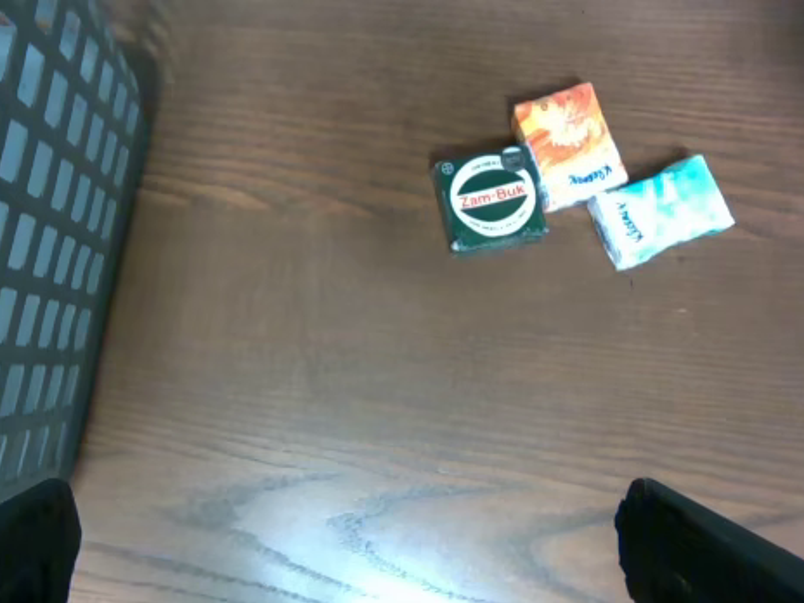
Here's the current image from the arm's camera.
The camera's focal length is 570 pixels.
will need to grip the orange packet located at (558, 122), how wide is it
Round it.
Answer: 5cm.
will need to grip the teal packet located at (667, 208), how wide is it
Round it.
Answer: 4cm.
Need to know how long the teal packet located at (667, 208) is before moving on. Round it.
Answer: 8cm.
What distance is the orange packet located at (558, 122) from the camera at? Round it.
Answer: 37cm.
